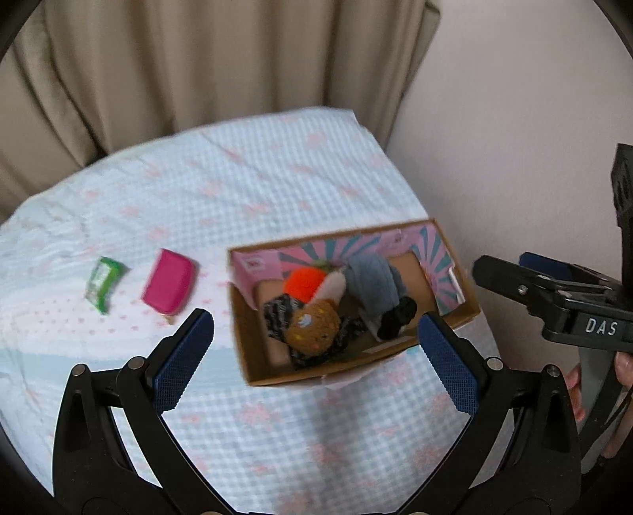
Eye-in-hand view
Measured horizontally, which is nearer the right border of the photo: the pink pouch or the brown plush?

the brown plush

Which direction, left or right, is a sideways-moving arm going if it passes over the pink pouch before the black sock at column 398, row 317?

right

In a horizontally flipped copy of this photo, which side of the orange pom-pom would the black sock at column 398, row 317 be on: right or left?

left

